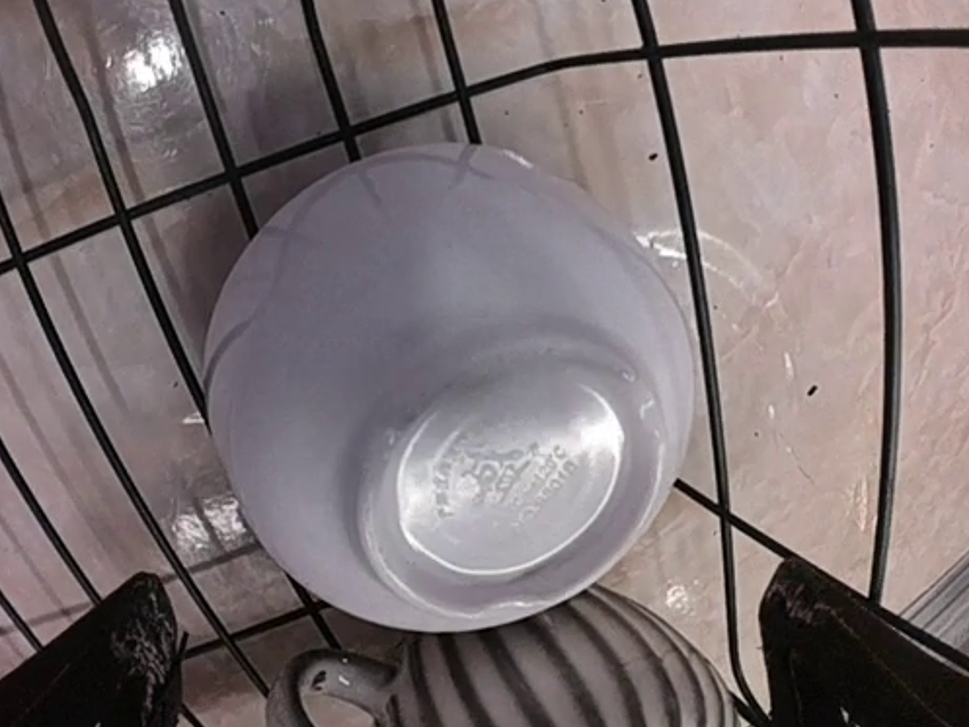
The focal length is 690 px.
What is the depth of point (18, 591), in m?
0.16
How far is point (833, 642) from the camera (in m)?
0.07
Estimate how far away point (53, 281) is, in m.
0.15
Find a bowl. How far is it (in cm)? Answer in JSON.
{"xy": [447, 388], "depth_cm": 10.7}
